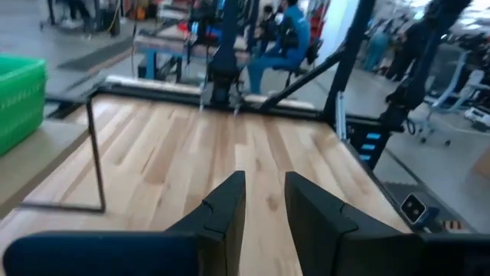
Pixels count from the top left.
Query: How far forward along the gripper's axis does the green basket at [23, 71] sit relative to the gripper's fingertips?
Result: About 13.6 centimetres.
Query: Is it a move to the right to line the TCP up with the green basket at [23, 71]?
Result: No.
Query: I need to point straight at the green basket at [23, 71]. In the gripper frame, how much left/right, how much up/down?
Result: Left: 21.6 centimetres, then up: 3.8 centimetres.
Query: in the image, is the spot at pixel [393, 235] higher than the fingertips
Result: No.
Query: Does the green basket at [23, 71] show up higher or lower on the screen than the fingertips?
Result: Higher.
